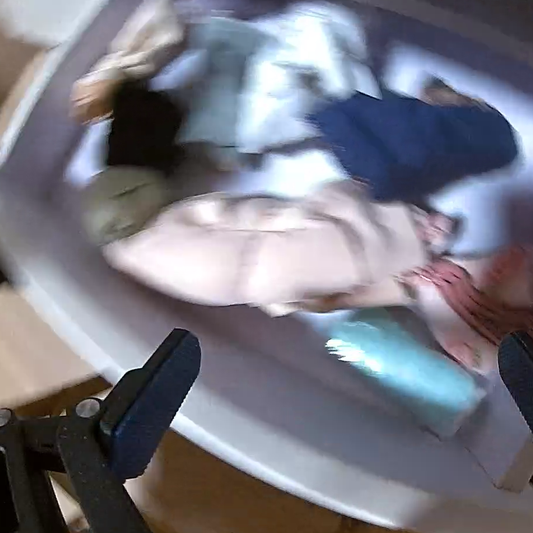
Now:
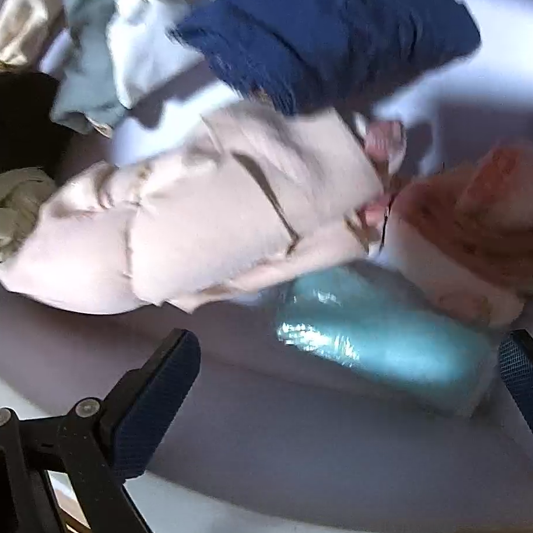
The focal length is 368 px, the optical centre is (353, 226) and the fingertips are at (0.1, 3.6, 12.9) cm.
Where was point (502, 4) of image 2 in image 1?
out of view
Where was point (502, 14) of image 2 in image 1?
out of view
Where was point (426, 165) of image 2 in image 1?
[458, 247]
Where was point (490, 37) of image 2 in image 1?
[529, 151]
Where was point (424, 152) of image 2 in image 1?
[458, 238]
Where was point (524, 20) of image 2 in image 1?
out of view
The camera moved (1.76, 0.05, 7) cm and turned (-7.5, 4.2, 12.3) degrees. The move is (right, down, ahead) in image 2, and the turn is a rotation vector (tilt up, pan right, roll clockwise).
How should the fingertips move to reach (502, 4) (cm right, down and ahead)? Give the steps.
Same point in image 1: out of view, so can't triangulate
Estimated depth ≈ 21.1 cm
Right of the camera ≈ 10.6 cm
Down from the camera ≈ -15.8 cm
Offset = (right, down, depth) − fingertips = (10.6, -15.8, 21.1) − (0.1, 3.6, 12.9) = (10.5, -19.4, 8.2) cm
Would the fingertips close on that exact spot? no
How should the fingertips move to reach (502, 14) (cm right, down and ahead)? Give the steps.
Same point in image 1: out of view, so can't triangulate
Estimated depth ≈ 21.1 cm
Right of the camera ≈ 10.5 cm
Down from the camera ≈ -14.9 cm
Offset = (right, down, depth) − fingertips = (10.5, -14.9, 21.1) − (0.1, 3.6, 12.9) = (10.4, -18.5, 8.2) cm
Would the fingertips close on that exact spot? no
